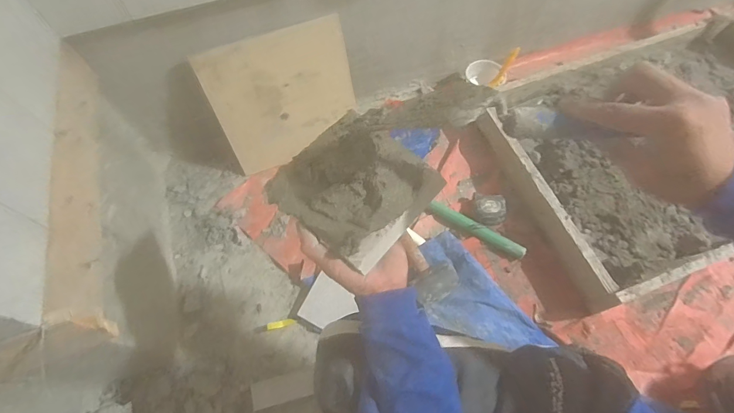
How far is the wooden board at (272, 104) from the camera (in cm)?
82.7
